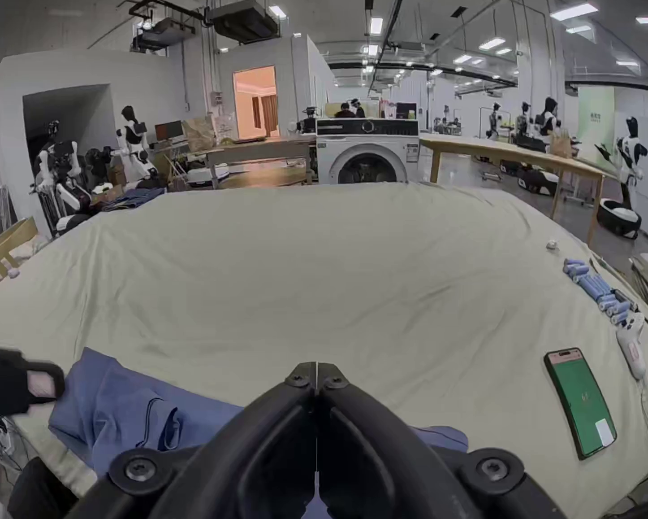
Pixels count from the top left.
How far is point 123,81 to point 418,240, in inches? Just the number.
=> 231.2
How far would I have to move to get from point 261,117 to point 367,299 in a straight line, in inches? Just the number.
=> 278.0
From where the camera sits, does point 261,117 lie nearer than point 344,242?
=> no
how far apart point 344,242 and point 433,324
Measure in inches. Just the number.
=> 10.9
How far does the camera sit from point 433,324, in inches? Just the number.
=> 13.1
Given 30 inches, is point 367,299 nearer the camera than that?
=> yes
